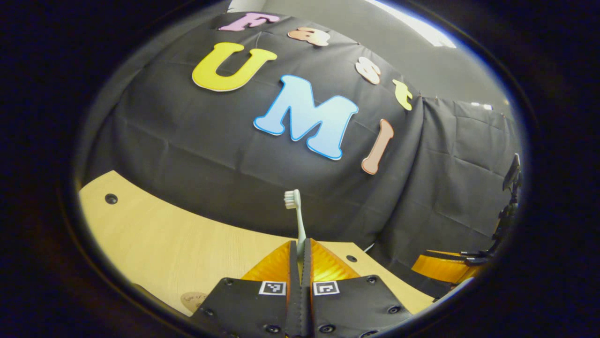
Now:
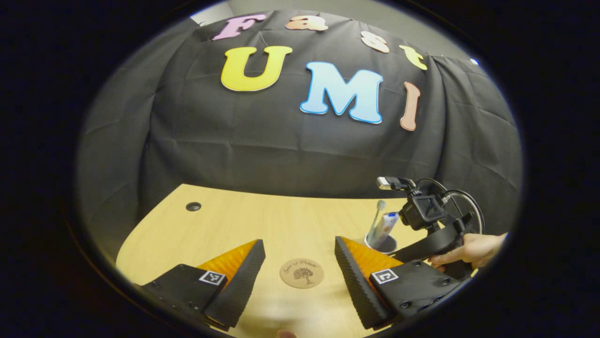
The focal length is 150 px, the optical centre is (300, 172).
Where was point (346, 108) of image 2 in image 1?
[304, 135]
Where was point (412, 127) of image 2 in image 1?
[373, 171]
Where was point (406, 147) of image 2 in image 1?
[362, 190]
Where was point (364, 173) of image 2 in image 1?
[306, 212]
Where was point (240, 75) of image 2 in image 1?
[212, 71]
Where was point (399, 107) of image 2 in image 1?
[366, 146]
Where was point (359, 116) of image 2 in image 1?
[317, 147]
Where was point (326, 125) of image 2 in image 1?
[276, 149]
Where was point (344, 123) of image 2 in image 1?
[297, 151]
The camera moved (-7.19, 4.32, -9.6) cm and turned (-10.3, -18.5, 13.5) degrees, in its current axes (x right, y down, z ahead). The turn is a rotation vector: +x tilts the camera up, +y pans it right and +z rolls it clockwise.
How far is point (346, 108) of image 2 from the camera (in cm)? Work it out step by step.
In image 1: (304, 135)
Lens distortion: too large to triangulate
Depth ≈ 67.0 cm
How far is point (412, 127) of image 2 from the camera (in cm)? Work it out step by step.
In image 1: (373, 171)
Lens distortion: too large to triangulate
Depth ≈ 67.0 cm
